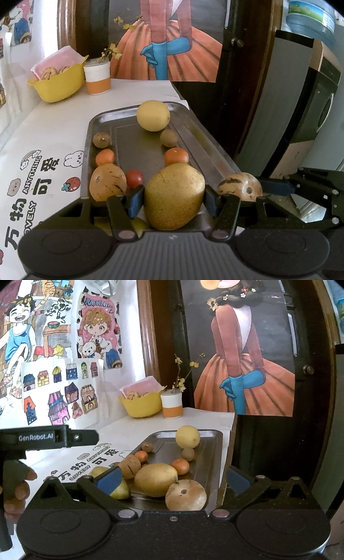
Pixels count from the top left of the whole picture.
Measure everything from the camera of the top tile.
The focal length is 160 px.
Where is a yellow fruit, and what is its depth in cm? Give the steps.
Position in the image: (153, 115)
Edge pixels: (136, 116), (170, 116)
Size in pixels = 170 − 136 = 34 px
Actual size ≈ 5.8 cm
Distance from the camera = focal length × actual size / size in pixels = 160 × 5.8 / 34 = 27.3 cm
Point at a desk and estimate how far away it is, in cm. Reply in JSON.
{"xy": [51, 129], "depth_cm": 28.2}
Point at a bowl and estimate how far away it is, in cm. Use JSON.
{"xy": [59, 85], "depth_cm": 33.6}
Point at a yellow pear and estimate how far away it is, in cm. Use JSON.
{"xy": [174, 195], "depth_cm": 12.0}
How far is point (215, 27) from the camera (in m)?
0.64
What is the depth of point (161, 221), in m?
0.12
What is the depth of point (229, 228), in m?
0.06
